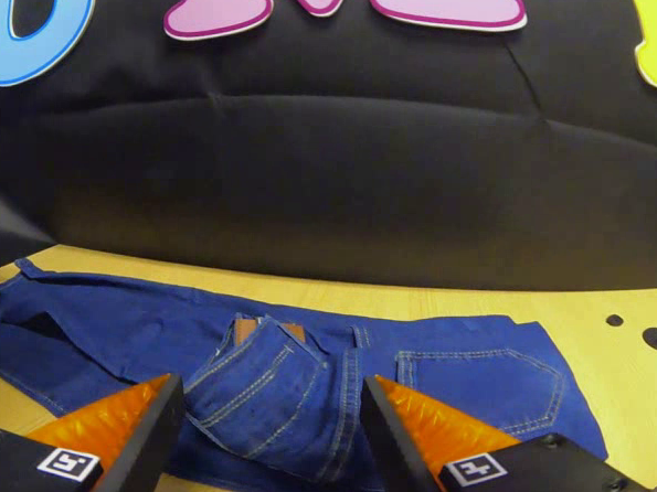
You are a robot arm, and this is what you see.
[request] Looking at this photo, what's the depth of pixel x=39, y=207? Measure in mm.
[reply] Estimated at 474 millimeters.
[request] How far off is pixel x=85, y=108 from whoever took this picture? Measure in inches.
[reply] That's 14 inches.
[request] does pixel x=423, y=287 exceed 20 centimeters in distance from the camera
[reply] yes
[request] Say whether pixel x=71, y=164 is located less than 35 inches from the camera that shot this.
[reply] yes
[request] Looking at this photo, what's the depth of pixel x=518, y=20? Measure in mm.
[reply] Looks like 237 millimeters.
